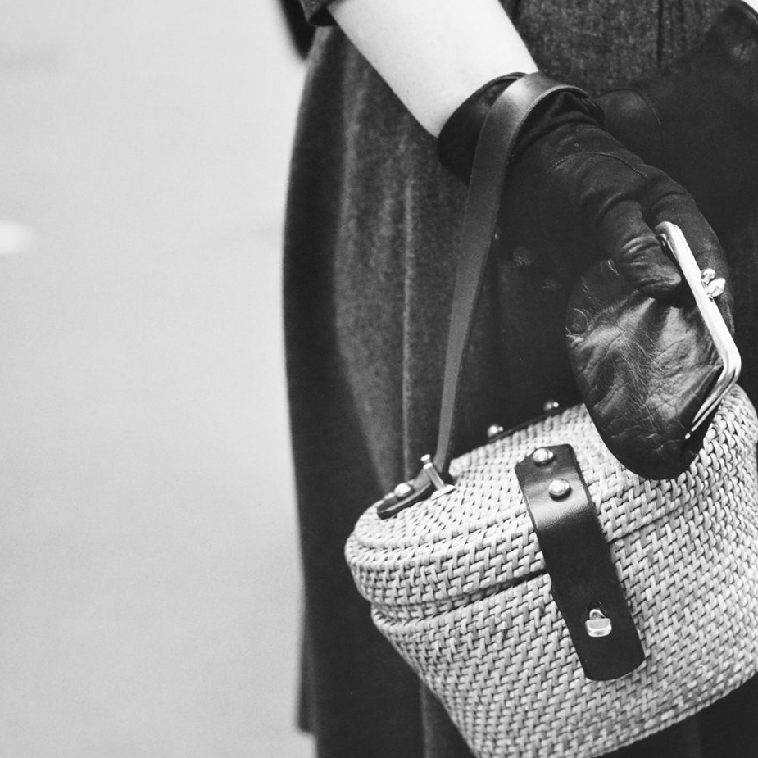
the bag's flat lid overall length: 21.7 cm
